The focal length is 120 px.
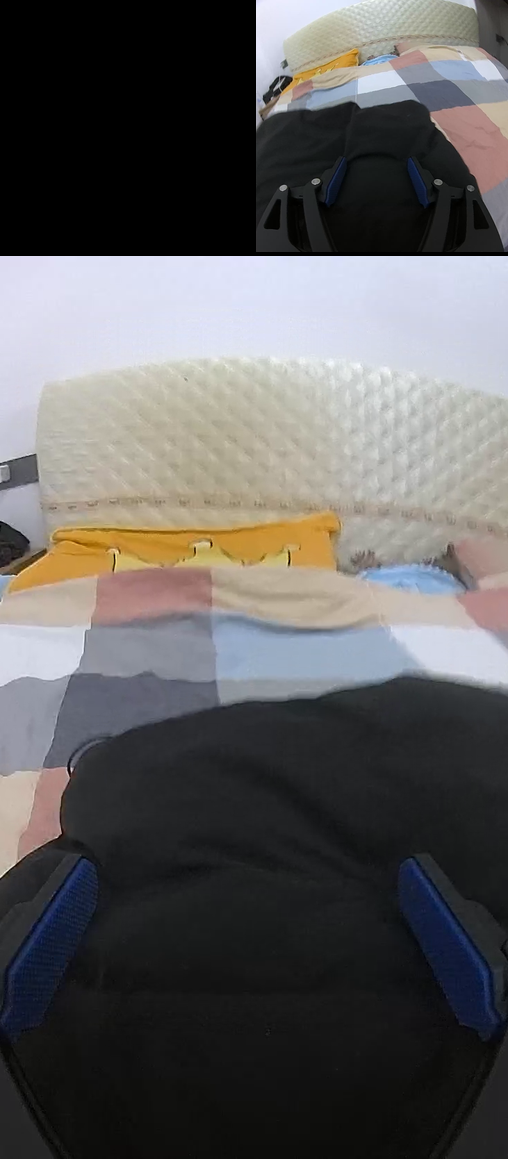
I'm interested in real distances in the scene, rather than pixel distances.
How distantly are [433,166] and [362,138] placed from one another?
87 mm

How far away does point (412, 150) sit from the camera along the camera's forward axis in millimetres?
132

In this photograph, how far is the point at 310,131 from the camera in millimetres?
144

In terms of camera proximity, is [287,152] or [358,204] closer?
[358,204]

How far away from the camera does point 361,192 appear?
90 mm

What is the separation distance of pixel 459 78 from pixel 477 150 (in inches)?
13.65

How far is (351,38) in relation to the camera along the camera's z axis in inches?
26.83

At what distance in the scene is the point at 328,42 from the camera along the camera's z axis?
0.68 m

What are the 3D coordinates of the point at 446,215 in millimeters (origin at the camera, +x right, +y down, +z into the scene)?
(36, 48, 44)

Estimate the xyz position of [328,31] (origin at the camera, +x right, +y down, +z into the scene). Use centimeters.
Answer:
(-39.0, -72.0, 61.9)

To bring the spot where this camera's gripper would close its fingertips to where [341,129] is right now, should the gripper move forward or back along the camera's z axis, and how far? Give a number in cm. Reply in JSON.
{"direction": "forward", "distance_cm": 2.4}

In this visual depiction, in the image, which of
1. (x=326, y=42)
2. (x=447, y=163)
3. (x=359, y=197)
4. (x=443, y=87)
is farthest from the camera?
(x=326, y=42)

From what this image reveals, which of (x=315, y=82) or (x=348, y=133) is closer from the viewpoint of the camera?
(x=348, y=133)

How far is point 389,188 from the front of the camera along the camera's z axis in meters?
0.09

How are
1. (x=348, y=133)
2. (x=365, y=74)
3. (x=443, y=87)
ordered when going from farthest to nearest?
(x=365, y=74) > (x=443, y=87) > (x=348, y=133)

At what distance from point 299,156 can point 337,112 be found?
0.08 m

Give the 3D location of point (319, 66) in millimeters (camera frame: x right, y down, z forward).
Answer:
(-466, -450, 729)

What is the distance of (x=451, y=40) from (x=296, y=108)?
1.13 metres

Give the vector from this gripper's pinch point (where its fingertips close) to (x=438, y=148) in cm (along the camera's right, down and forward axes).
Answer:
(7.4, -1.2, 0.4)

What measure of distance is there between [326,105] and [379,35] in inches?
25.48

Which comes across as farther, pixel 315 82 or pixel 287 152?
pixel 315 82

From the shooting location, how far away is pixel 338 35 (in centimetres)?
65.2

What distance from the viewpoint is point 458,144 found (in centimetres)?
21.4

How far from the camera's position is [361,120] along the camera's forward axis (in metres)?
0.15

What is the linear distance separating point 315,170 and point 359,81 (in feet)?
1.56

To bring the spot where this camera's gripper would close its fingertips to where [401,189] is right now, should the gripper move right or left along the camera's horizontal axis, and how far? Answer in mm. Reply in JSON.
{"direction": "right", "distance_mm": 22}

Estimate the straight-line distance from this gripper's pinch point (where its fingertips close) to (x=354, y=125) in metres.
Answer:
0.05
